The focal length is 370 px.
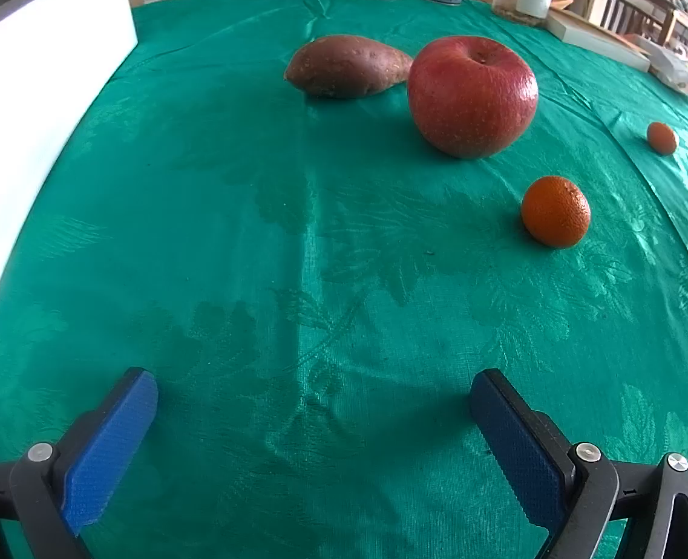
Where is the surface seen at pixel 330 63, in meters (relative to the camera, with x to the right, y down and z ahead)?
(-0.005, -0.117, 0.179)

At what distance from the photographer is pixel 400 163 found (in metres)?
0.177

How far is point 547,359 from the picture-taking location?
4.85 inches

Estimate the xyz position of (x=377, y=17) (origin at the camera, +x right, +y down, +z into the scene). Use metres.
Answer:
(0.040, -0.270, 0.319)

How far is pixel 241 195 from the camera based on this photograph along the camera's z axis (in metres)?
0.158

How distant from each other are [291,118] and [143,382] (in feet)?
0.520

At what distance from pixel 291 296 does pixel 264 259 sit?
0.065ft

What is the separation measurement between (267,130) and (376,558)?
0.196m

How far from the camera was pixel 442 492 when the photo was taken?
0.318 feet

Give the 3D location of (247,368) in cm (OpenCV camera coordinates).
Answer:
(-3.1, 2.9, 11.5)

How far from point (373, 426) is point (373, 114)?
16.9 cm

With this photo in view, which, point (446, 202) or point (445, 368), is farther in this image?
point (446, 202)

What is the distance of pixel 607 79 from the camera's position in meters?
0.314

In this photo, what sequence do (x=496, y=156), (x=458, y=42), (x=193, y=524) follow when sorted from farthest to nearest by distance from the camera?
1. (x=496, y=156)
2. (x=458, y=42)
3. (x=193, y=524)

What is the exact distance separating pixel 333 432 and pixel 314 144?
0.452 ft

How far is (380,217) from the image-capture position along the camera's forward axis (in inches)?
6.12

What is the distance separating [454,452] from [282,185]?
12.8 centimetres

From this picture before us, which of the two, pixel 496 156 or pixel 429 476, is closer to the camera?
pixel 429 476

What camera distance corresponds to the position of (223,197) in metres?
0.157

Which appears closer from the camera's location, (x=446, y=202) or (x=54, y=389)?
(x=54, y=389)

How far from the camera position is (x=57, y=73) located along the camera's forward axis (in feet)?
0.508

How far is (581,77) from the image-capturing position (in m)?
0.294

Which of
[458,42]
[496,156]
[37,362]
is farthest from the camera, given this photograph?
[496,156]
